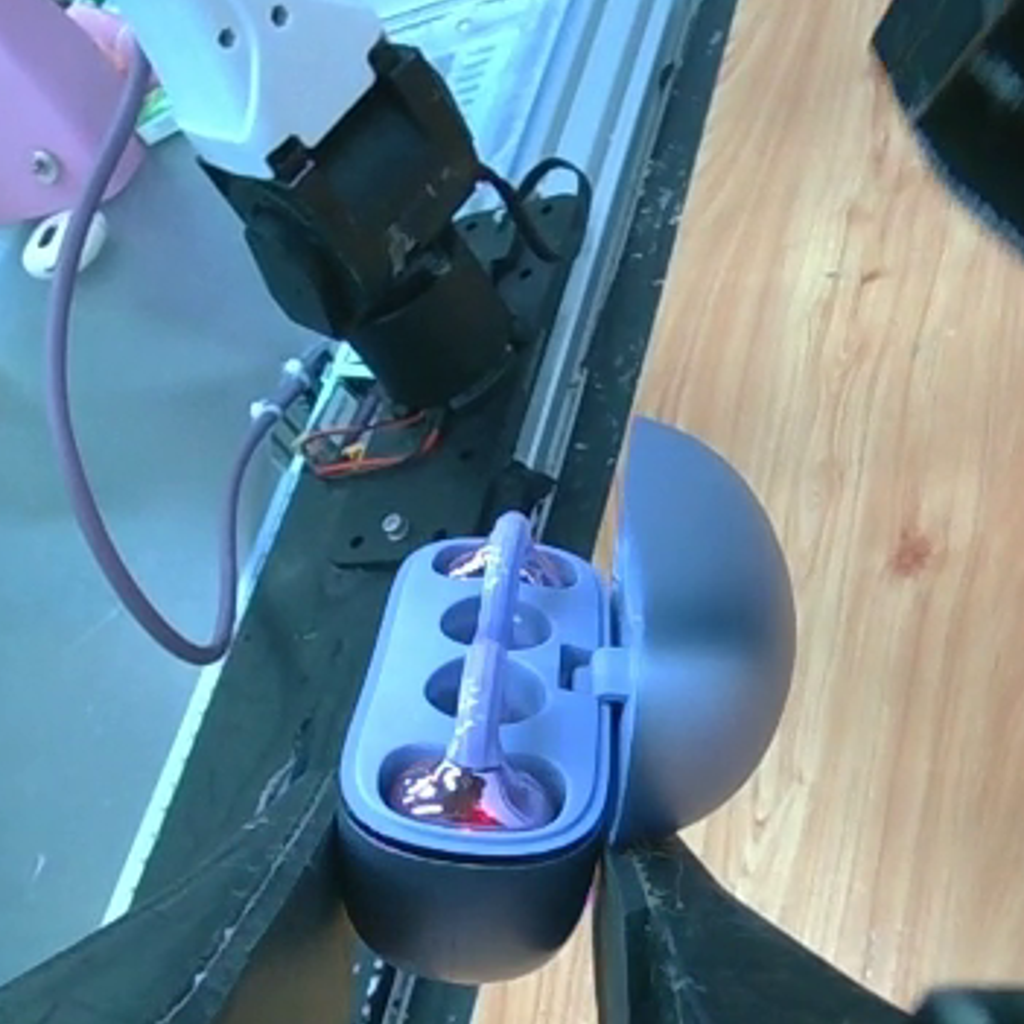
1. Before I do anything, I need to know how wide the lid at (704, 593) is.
I'd put it at 0.7in.
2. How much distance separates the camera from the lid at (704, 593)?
It's 4.7in away.
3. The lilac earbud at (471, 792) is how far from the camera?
That's 4.7in.
